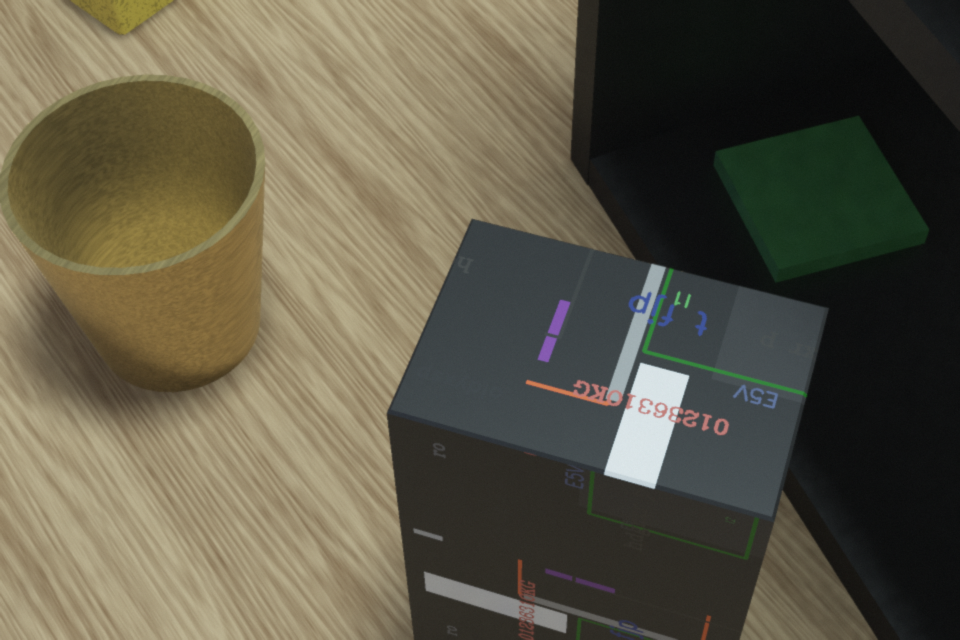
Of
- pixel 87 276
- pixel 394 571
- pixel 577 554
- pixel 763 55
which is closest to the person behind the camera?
pixel 577 554

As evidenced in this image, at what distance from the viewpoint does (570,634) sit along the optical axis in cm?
42.5

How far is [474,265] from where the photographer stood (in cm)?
38.5

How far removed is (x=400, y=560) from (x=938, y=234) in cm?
24.2

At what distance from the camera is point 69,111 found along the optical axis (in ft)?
1.77

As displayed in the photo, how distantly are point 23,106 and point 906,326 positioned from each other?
1.237ft

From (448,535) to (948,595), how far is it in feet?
0.64

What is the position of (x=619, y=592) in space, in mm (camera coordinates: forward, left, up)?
(395, -36, -70)

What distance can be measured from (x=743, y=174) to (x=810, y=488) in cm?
13.6

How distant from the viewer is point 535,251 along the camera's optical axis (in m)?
0.39

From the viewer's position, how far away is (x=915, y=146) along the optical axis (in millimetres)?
618

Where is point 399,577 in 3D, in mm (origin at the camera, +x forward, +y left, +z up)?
(528, 28, -88)

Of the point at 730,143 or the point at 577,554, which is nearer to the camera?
the point at 577,554

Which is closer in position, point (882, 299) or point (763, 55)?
point (882, 299)

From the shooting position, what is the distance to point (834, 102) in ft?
2.08

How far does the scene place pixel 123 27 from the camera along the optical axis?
0.68 metres

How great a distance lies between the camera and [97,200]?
56.9 centimetres
